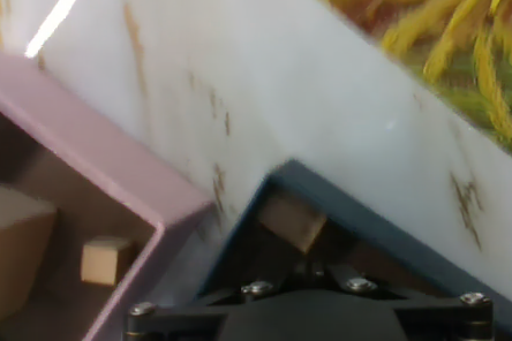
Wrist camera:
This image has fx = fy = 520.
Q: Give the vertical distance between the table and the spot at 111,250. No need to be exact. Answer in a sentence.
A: Its height is 22 mm.
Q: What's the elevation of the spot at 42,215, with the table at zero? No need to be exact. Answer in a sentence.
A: Its height is 16 mm.
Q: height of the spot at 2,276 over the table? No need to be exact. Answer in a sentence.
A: Its height is 36 mm.
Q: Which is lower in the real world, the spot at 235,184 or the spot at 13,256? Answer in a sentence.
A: It's the spot at 235,184.
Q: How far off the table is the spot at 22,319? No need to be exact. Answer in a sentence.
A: It's 0 mm up.
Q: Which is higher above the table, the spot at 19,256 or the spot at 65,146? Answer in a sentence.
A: The spot at 65,146 is higher.
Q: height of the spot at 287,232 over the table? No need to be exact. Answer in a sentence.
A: It's 21 mm up.
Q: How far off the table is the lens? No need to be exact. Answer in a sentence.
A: It's 289 mm up.
